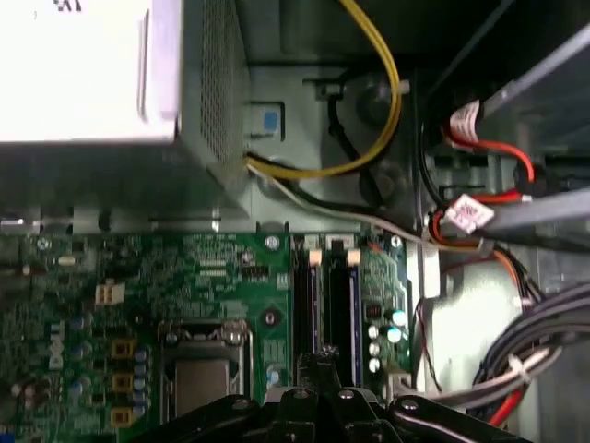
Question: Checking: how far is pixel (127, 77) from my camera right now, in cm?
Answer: around 7.5 centimetres

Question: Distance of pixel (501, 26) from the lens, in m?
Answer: around 0.148 metres

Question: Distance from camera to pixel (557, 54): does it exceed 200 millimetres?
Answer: no

